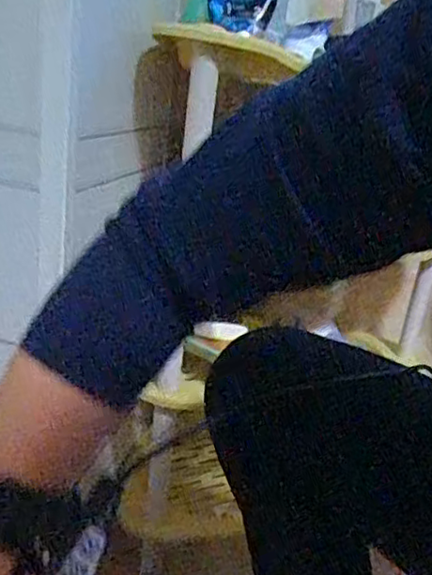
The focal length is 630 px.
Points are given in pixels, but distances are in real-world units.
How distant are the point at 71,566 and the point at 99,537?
2.1cm

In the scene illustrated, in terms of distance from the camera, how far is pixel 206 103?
2.114ft

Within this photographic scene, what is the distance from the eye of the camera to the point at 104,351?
1.205ft

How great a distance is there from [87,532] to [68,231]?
363 mm

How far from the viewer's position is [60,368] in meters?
0.361

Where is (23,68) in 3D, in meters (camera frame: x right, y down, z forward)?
(-0.197, -0.223, 0.700)

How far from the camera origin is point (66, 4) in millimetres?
628

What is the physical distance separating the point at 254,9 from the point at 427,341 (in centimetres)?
52.7

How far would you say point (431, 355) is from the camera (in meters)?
0.944

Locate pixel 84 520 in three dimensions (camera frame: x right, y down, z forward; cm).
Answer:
(-7.5, 13.4, 35.5)

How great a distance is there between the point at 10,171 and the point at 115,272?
0.928 feet

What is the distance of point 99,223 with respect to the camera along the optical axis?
688 millimetres

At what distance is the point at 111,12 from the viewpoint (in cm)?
71.0

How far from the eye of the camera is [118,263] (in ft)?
1.158

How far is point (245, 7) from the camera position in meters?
0.679

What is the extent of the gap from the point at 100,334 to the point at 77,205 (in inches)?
11.82

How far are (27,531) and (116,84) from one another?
623mm

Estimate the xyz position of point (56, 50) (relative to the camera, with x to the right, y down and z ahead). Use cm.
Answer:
(-16.0, -23.9, 69.3)
